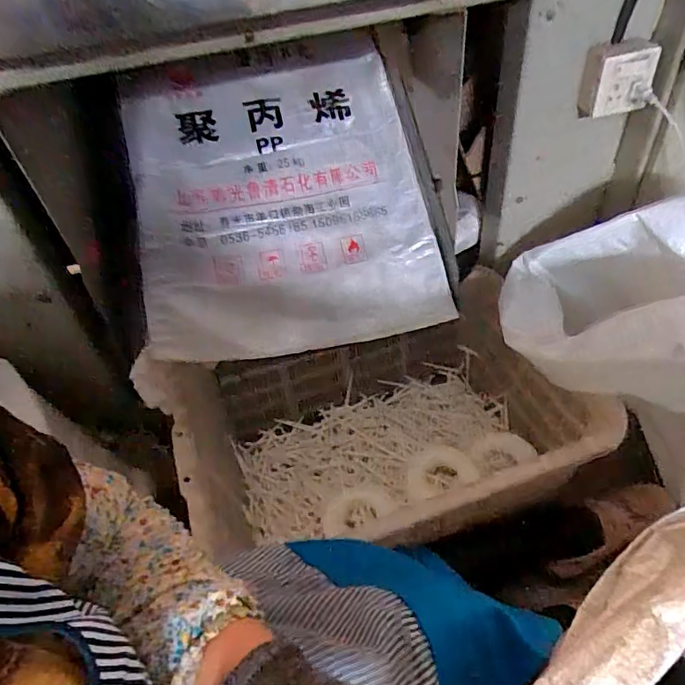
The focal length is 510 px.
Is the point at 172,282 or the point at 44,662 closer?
the point at 44,662

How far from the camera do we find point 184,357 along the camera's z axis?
907mm

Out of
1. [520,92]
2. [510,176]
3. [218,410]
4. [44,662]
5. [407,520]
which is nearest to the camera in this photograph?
[44,662]

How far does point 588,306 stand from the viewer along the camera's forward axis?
0.91m

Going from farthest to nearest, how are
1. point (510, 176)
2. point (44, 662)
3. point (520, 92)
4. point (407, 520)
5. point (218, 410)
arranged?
point (218, 410), point (510, 176), point (520, 92), point (407, 520), point (44, 662)

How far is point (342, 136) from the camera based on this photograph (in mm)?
1074

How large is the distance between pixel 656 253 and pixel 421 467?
1.756ft

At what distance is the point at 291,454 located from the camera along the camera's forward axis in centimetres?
105.9

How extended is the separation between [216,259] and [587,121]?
0.70m

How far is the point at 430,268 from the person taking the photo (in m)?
1.00

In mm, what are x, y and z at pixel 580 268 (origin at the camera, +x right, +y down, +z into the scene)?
(404, -125, 867)

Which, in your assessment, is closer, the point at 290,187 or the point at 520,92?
the point at 520,92

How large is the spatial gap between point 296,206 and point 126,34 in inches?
20.30

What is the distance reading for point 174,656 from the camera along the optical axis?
30.3 centimetres

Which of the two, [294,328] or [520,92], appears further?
[294,328]

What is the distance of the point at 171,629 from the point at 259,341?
0.66m

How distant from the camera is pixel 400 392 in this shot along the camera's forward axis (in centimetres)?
113.0

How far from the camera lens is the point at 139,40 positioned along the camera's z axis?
0.57m

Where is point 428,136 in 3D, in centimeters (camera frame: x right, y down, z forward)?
(15.6, -37.3, 92.8)

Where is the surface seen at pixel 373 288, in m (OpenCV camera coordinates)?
(0.061, -0.106, 1.006)

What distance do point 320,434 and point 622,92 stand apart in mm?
800

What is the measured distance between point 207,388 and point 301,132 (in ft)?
1.85

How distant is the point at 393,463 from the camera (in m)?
1.01
